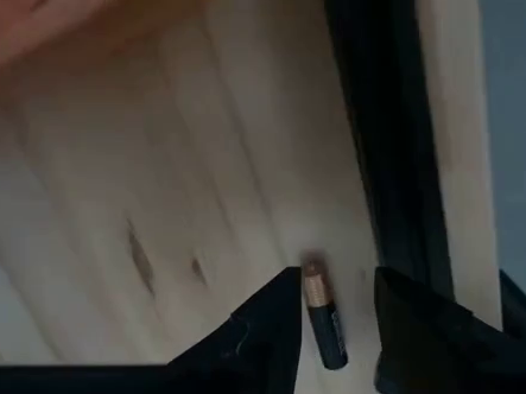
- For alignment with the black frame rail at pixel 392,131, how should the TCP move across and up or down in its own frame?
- Right: 1.5 cm / up: 4.1 cm
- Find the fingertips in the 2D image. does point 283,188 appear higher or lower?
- Higher
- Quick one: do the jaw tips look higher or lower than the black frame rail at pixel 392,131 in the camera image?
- Lower
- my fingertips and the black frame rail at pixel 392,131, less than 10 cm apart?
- Yes
